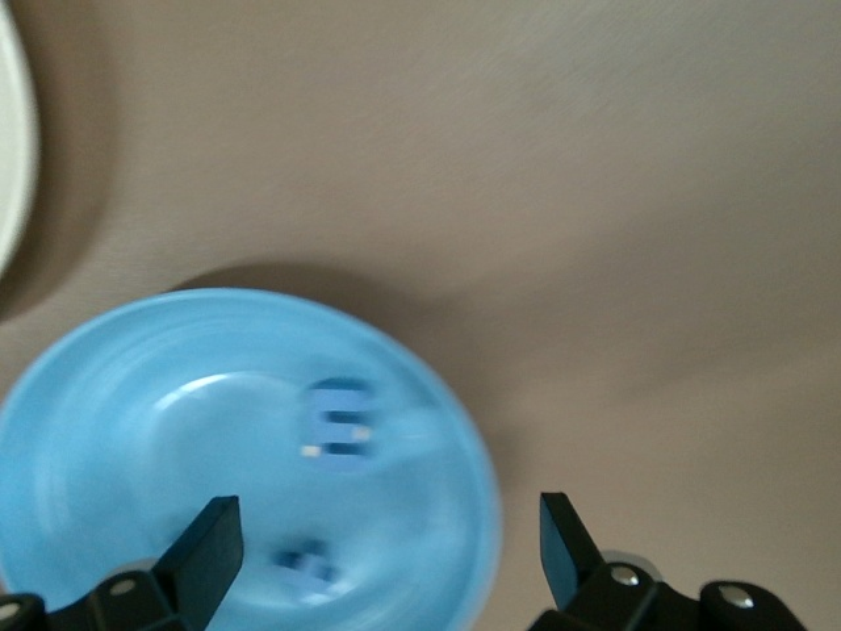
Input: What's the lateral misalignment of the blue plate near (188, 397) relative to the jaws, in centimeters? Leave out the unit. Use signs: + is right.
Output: -8.5
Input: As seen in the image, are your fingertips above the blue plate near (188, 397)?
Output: no
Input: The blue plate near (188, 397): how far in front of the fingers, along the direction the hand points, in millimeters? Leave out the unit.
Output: 48
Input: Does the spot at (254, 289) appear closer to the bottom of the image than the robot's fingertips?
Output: no
